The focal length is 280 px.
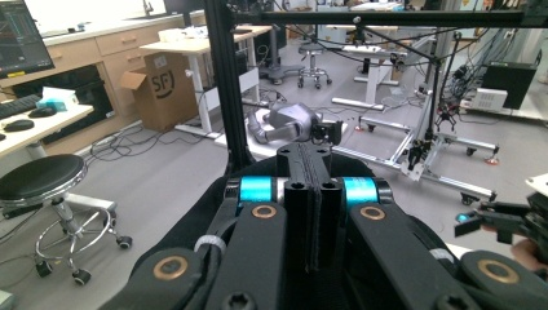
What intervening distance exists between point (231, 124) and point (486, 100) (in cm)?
220.8

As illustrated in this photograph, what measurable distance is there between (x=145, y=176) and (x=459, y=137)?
2163 millimetres

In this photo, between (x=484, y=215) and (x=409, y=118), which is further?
(x=409, y=118)

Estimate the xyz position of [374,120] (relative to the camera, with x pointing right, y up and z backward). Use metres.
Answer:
(0.800, 0.260, -2.208)

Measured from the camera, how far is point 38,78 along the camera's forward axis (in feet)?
6.258

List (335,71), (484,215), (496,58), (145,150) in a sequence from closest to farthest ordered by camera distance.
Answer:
(484,215), (145,150), (496,58), (335,71)

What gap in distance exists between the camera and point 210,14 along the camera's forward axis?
1.091 metres

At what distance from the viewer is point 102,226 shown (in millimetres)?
1462

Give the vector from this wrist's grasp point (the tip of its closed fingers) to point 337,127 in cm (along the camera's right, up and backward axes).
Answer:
(44.0, 19.0, -182.7)

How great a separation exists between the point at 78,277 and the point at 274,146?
4.421 feet

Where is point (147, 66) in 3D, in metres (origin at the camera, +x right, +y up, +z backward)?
(-0.954, 0.667, -2.129)

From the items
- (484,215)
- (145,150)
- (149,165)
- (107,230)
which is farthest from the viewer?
(145,150)

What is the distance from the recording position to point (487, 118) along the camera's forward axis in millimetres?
2340

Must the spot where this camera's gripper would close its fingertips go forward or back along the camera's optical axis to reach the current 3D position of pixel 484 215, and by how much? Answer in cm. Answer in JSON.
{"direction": "forward", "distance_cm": 27.5}

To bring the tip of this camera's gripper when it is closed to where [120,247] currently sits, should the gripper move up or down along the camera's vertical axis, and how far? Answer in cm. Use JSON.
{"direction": "down", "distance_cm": 46.0}

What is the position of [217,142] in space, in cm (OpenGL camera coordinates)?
(-43.0, 8.6, -219.3)

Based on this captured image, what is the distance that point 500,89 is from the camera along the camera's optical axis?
2.278 meters

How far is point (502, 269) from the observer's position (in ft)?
0.178

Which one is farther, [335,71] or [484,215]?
[335,71]

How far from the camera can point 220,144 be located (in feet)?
7.137

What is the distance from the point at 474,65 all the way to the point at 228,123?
8.006 feet

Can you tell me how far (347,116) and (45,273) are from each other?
2268 millimetres

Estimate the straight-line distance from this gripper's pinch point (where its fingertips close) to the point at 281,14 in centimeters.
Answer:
103.8

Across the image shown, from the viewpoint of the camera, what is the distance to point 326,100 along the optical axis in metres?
2.859

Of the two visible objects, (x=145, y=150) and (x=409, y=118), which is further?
(x=409, y=118)

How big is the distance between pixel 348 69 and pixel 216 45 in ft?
9.587

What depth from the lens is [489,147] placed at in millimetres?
1804
